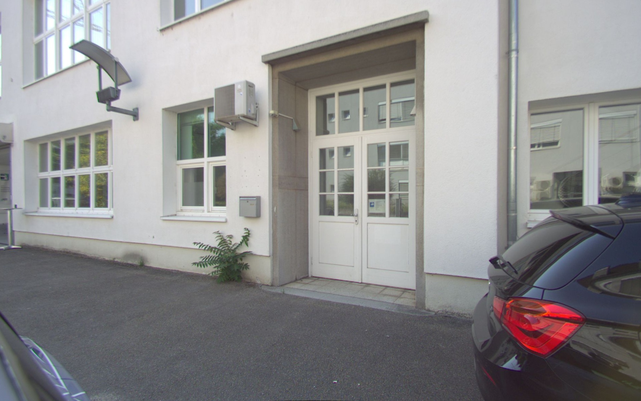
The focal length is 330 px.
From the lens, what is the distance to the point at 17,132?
10.1 m

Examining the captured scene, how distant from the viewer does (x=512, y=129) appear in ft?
13.2

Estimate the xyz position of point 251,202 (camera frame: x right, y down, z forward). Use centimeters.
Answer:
(-100, 5, 524)

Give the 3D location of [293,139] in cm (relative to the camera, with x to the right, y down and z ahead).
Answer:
(-36, -95, 546)

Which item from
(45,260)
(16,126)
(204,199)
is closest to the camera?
(204,199)

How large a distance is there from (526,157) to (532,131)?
30cm

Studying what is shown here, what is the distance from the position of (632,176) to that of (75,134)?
1207 centimetres

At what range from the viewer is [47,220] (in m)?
9.10

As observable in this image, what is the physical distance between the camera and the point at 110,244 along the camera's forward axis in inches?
300

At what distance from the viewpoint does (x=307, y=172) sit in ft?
18.9

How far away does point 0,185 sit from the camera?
1486cm

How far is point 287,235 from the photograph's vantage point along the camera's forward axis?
5.35 m

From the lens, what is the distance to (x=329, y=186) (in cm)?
684

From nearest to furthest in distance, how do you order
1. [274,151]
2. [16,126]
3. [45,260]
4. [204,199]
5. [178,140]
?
[274,151] < [204,199] < [178,140] < [45,260] < [16,126]

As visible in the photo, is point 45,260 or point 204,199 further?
point 45,260

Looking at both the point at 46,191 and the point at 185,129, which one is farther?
the point at 46,191

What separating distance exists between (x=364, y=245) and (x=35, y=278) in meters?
5.96

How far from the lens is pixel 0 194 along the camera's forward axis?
48.8 ft

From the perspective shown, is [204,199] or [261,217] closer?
[261,217]

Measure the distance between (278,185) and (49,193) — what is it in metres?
9.09

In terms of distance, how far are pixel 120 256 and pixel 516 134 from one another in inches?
308

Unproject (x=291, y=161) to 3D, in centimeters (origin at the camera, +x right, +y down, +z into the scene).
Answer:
(-39, -60, 546)

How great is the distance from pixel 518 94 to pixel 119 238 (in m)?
7.74
